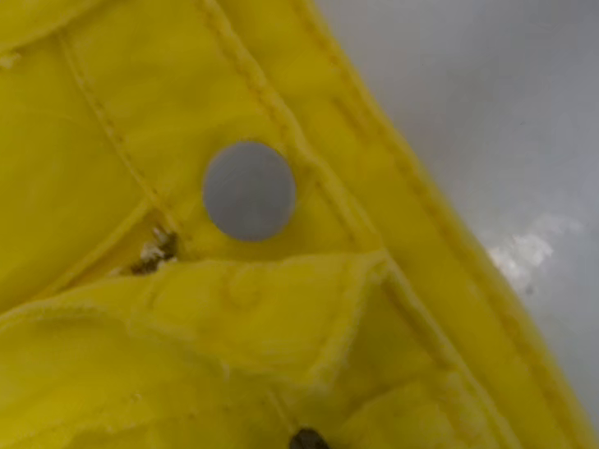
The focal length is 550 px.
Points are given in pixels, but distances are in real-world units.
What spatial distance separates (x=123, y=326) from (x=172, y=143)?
0.036m

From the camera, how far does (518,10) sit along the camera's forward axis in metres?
0.112

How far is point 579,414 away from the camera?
0.127m

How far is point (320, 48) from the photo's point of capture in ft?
0.359

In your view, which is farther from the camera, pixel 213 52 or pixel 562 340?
pixel 562 340

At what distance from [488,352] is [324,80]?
5.6 centimetres

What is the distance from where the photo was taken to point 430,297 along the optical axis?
0.118 meters

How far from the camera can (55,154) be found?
0.107 m

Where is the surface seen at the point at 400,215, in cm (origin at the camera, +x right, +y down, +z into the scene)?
(1.7, -0.2, 11.6)

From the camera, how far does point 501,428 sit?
11.7 cm

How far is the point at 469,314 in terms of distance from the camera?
0.120 metres

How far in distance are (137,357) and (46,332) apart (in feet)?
0.068

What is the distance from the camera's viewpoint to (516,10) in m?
0.112

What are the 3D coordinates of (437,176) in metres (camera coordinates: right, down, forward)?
(0.025, -0.009, 0.120)

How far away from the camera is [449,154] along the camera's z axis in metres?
0.119

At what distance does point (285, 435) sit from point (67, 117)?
0.074m

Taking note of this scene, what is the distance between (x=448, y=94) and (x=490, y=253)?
0.030 meters

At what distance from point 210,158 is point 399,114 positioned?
1.49 inches

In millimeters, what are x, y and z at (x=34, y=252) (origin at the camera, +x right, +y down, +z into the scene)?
(-58, 7, 112)
